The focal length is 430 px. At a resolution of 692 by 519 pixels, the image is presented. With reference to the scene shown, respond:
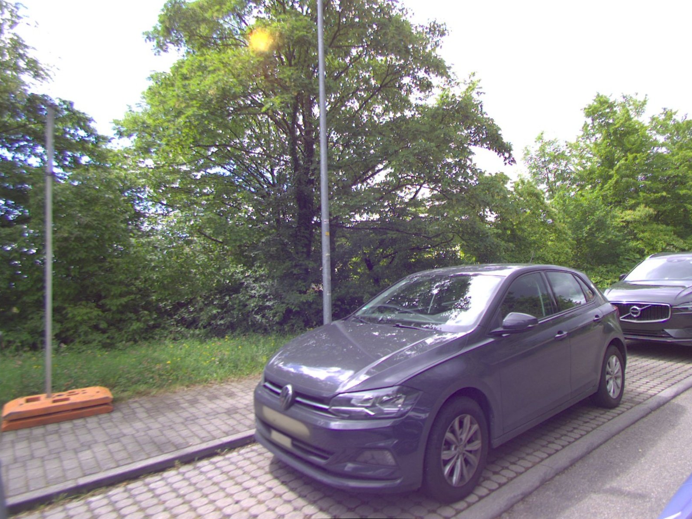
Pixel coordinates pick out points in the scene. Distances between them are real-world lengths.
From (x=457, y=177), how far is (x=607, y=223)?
12.3m

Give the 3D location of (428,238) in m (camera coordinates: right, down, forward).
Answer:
(2.24, -0.55, 11.50)

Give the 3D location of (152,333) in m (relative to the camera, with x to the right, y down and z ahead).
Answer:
(-4.12, 1.52, 9.41)

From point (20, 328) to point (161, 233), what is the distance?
2.89 meters

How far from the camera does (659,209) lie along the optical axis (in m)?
21.1

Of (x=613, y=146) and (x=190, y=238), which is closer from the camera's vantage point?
(x=190, y=238)

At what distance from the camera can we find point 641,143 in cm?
2028

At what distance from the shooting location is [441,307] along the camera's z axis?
4779mm

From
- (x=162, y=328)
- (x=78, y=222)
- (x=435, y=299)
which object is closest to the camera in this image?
(x=435, y=299)

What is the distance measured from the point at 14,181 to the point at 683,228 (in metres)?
24.8

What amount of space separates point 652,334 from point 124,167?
12664 mm

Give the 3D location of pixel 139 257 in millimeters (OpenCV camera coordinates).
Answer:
(-4220, -45, 8997)

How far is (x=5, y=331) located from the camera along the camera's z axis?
8.00 metres

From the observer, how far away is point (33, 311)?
814 centimetres

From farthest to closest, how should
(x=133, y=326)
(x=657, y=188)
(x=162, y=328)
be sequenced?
(x=657, y=188)
(x=162, y=328)
(x=133, y=326)

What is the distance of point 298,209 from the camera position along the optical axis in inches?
413

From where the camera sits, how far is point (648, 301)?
21.0ft

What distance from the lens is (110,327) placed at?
8844 millimetres

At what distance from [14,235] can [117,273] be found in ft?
5.89

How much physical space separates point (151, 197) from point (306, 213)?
235 inches

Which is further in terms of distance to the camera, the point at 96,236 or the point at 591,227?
the point at 591,227

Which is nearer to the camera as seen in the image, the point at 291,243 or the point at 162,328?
the point at 162,328

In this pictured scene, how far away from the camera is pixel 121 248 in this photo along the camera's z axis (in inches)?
351
